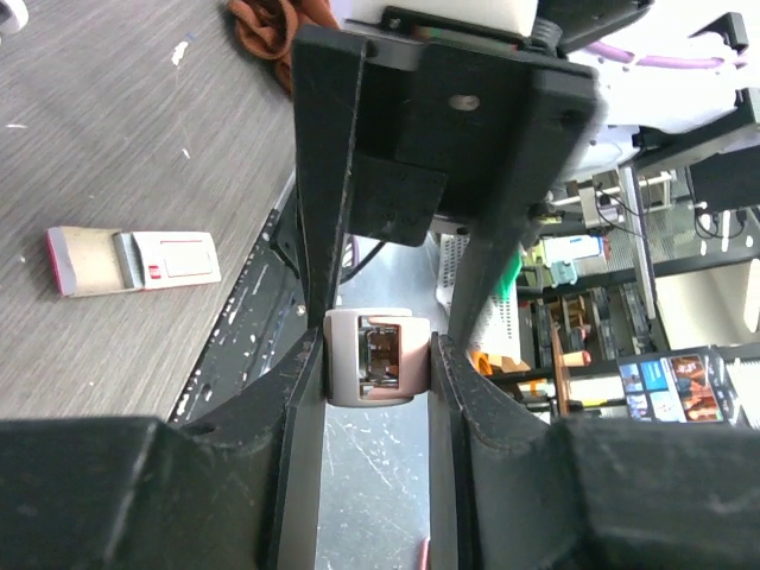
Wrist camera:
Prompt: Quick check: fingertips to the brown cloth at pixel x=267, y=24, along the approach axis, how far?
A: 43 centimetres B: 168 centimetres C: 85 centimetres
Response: A

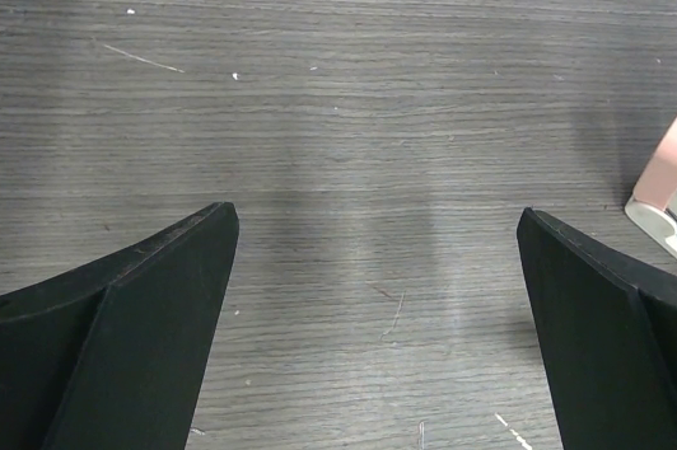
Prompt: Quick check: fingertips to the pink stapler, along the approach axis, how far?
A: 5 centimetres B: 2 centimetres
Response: A

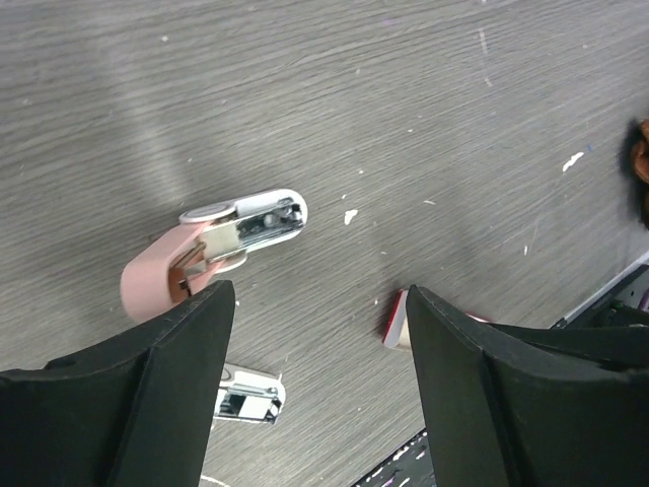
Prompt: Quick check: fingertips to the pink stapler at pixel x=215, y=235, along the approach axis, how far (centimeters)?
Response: 4 centimetres

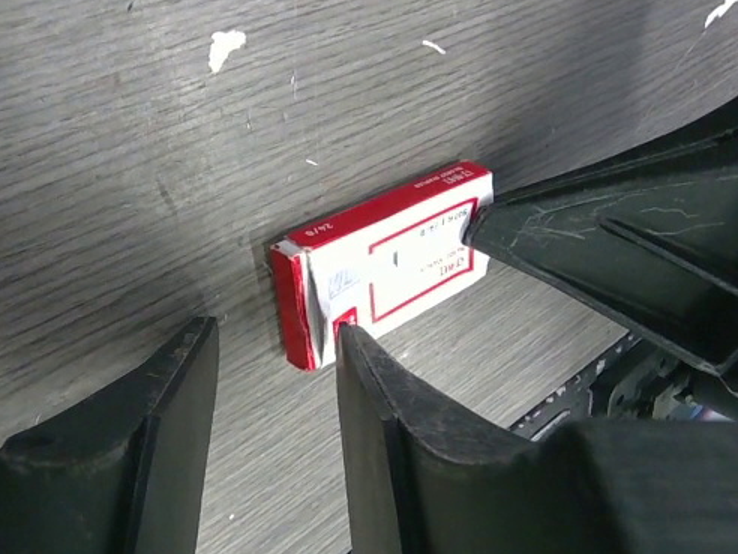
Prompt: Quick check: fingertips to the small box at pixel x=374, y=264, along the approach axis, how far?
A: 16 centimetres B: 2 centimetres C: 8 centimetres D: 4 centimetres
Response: B

